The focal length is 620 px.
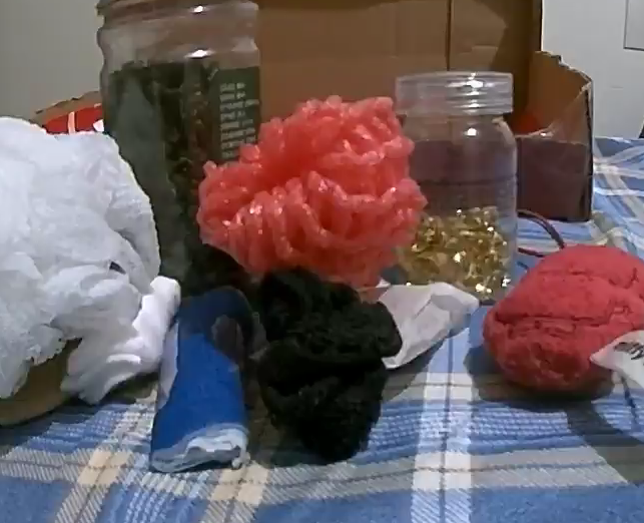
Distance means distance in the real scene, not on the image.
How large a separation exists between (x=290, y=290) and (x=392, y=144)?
0.042m

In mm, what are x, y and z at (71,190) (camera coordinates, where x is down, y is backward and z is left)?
(-20, -155, 68)

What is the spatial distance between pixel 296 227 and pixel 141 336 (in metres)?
0.061

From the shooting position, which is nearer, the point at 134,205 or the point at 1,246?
the point at 1,246

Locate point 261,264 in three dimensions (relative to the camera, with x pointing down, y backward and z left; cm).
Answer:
(0.0, -15.1, 1.5)

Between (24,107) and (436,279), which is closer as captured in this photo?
(436,279)

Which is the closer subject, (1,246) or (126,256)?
(1,246)

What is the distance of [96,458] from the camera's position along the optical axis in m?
0.147

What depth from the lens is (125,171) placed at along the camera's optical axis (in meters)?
0.176

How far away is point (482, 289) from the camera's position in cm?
20.7

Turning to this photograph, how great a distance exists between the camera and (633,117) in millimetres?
1295

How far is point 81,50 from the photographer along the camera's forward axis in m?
1.490

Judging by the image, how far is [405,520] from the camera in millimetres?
115

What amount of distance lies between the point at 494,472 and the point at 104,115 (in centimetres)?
16.7

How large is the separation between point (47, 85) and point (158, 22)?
5.240ft

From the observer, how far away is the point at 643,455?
0.399ft

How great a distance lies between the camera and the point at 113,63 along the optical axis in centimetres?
18.9

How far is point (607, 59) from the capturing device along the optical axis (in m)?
1.263

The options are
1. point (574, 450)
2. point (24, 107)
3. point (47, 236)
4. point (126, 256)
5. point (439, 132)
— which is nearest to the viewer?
point (574, 450)

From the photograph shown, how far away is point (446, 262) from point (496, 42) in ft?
1.191

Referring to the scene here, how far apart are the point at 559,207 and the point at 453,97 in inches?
4.87

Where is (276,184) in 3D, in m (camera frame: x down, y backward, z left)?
(-0.019, -0.154, 0.012)

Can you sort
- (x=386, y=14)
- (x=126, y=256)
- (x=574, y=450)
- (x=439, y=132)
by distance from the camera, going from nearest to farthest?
(x=574, y=450)
(x=126, y=256)
(x=439, y=132)
(x=386, y=14)
